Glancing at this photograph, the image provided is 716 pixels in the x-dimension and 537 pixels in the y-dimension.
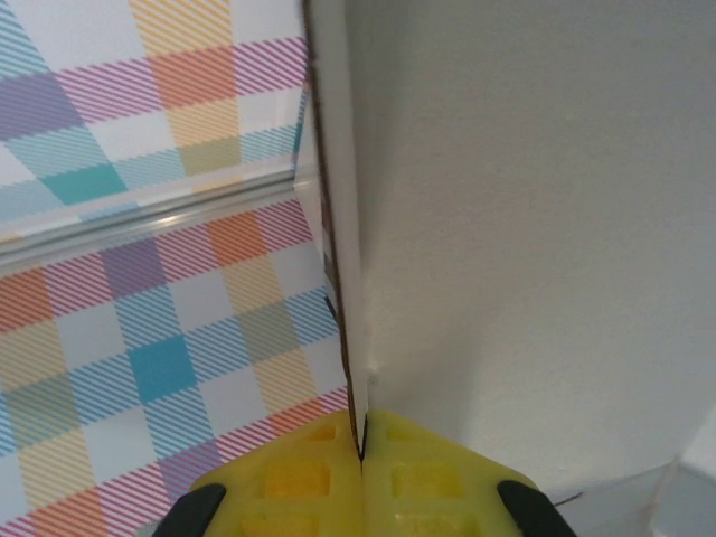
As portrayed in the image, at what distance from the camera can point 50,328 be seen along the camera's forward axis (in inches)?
26.82

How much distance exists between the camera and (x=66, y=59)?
410mm

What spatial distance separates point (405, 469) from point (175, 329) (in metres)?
0.717

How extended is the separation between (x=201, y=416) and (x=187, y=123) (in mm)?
441

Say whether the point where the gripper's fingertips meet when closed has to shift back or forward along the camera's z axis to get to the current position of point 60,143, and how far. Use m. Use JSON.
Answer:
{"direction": "forward", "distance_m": 0.422}

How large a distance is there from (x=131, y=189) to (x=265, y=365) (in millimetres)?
347

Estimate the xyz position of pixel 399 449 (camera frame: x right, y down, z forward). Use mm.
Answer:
(8, 30, 73)

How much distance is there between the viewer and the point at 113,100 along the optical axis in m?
0.479

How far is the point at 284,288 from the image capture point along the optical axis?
0.772m

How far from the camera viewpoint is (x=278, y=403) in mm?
719

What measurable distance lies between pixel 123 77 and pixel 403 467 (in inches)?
20.23

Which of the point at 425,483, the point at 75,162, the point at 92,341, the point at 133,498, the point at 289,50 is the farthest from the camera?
the point at 92,341

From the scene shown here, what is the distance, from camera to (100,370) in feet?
2.231

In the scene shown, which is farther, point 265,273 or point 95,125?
point 265,273

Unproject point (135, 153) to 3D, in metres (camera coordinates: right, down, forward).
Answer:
(-0.291, -0.156, 0.586)

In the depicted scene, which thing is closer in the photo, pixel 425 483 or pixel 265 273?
pixel 425 483

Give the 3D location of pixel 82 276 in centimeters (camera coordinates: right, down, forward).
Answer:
(-44.0, 1.1, 70.9)

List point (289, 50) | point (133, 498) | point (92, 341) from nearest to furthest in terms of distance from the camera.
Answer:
point (289, 50) → point (133, 498) → point (92, 341)

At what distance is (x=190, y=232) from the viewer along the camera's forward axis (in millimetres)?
764

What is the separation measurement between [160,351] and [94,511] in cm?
24.0

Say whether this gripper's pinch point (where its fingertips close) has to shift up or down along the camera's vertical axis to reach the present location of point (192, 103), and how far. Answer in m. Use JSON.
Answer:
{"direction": "up", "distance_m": 0.238}

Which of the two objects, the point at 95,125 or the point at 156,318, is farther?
the point at 156,318

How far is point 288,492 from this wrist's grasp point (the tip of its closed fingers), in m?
0.024

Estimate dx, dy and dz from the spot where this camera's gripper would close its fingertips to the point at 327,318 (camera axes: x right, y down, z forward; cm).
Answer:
(-4.6, 4.9, 67.9)

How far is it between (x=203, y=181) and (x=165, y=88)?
241mm

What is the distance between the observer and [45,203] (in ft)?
2.021

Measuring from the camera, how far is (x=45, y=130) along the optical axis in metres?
0.486
